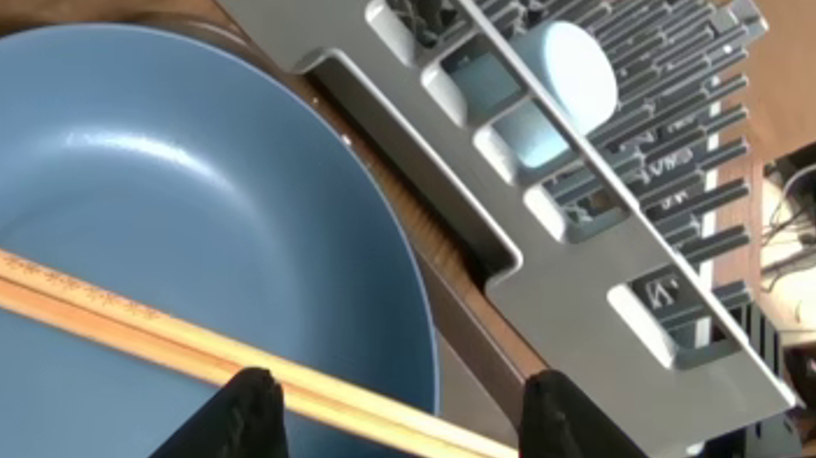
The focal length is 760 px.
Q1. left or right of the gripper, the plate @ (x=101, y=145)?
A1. Left.

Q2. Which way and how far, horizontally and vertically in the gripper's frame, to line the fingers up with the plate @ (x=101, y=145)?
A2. 4.3 inches left; 2.0 inches down.

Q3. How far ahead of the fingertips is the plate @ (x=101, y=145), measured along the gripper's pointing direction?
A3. Approx. 7.0 inches.

